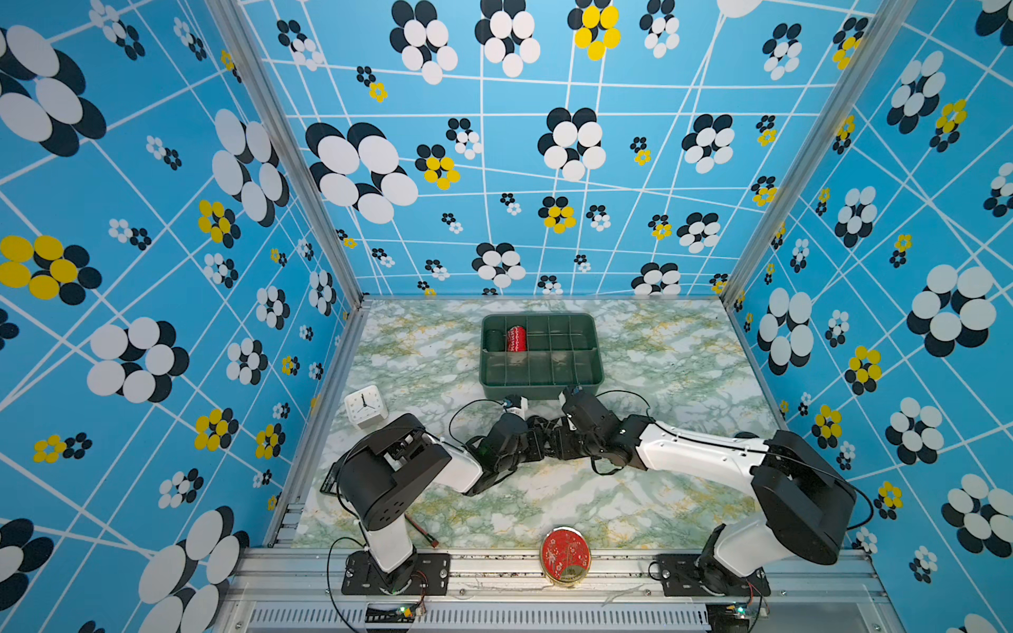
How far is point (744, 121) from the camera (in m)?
0.862
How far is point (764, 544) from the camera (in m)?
0.534
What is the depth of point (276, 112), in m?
0.816
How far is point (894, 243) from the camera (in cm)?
71.7
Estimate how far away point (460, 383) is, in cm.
103.2
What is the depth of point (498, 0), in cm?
71.4
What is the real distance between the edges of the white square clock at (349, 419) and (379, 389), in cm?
9.7
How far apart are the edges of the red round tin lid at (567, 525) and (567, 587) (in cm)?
10.5
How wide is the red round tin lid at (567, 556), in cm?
10.0
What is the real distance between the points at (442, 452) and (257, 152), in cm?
73.4
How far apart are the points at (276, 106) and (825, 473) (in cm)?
113.0
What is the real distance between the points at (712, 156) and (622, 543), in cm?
89.2
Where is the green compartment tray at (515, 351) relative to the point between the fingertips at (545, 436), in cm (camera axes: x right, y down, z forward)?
-7.2, -19.7, 10.8
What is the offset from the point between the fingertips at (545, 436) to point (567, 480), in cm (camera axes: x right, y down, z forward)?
4.5, 8.5, -5.3
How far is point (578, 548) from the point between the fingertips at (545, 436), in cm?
24.9
